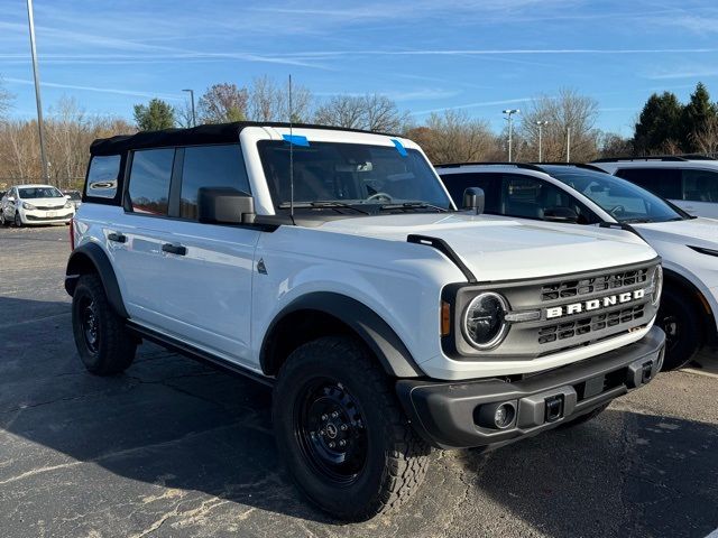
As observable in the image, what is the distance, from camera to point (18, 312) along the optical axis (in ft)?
26.4

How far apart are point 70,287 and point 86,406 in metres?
1.46

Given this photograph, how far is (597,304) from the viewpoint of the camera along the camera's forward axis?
3045mm

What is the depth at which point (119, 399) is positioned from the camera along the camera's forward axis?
4.84 m

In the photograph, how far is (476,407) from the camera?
260 cm

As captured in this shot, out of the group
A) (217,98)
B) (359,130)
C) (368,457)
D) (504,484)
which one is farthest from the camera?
(217,98)

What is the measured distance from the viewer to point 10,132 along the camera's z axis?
46.0m

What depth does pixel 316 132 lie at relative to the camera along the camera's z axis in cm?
412

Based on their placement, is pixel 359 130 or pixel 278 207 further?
pixel 359 130

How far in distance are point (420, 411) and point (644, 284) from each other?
63.1 inches

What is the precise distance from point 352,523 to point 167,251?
213cm

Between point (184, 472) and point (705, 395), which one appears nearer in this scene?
point (184, 472)

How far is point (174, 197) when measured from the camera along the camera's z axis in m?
4.33

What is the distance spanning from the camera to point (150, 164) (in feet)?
15.5

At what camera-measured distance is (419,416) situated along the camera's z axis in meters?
2.59

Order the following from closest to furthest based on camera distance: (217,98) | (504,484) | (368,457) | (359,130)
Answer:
1. (368,457)
2. (504,484)
3. (359,130)
4. (217,98)

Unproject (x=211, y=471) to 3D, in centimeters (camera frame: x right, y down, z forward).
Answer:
(-85, 116, 364)

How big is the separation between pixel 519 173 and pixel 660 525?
4.30 meters

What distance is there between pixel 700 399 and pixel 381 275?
337cm

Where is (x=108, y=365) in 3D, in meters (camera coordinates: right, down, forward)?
(-2.08, 0.80, 5.24)

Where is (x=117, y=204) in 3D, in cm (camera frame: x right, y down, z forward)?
(-194, -52, 508)

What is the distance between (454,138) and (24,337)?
1905 inches

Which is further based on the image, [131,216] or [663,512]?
[131,216]
